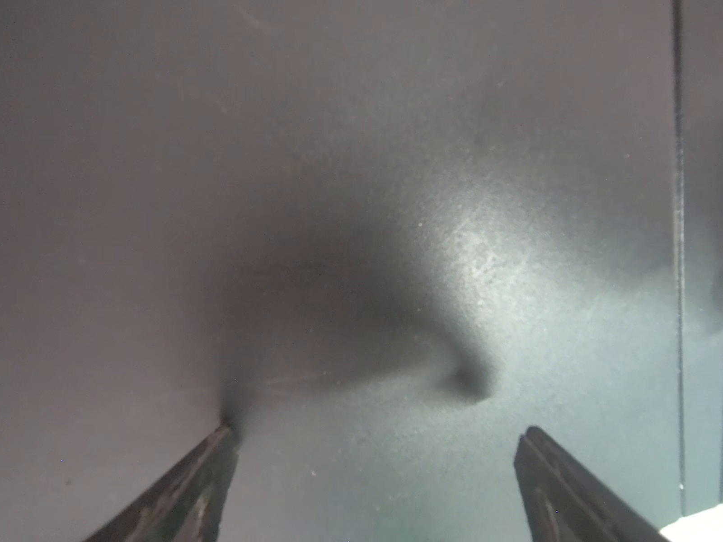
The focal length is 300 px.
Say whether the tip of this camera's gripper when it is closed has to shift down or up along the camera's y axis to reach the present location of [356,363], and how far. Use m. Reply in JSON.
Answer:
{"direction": "up", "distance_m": 0.025}

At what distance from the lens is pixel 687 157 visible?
0.252 feet

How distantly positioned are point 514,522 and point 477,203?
14.7 centimetres

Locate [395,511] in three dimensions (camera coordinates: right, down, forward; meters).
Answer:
(0.014, 0.092, 0.124)

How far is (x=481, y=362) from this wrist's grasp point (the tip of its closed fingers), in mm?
42

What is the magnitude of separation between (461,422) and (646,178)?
0.296 feet

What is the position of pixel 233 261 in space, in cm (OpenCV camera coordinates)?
(-3.1, -0.2, 7.5)

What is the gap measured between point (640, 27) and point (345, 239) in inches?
3.13

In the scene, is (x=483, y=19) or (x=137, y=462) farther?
(x=137, y=462)

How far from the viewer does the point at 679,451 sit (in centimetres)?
13.2

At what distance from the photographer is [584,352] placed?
101 millimetres

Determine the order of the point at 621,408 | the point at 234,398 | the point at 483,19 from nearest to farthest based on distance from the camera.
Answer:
the point at 483,19, the point at 234,398, the point at 621,408

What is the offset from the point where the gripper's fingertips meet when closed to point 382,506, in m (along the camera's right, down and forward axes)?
(0.005, 0.038, 0.027)

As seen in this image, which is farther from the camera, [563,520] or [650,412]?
[650,412]

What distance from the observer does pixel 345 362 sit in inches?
3.58

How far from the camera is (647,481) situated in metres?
0.139

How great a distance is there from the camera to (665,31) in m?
0.065

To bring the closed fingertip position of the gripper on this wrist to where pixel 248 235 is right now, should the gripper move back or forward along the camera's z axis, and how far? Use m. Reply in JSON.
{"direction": "back", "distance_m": 0.021}

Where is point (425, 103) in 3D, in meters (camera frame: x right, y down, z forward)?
(0.014, -0.034, 0.066)

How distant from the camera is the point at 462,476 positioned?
120 mm

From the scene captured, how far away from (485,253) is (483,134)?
0.094ft

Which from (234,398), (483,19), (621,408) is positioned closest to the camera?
(483,19)

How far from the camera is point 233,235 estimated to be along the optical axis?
0.073 meters

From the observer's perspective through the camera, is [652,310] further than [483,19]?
Yes

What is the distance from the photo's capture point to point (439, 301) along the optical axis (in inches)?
3.40

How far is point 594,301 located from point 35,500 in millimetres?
184

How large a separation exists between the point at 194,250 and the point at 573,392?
13.1 cm
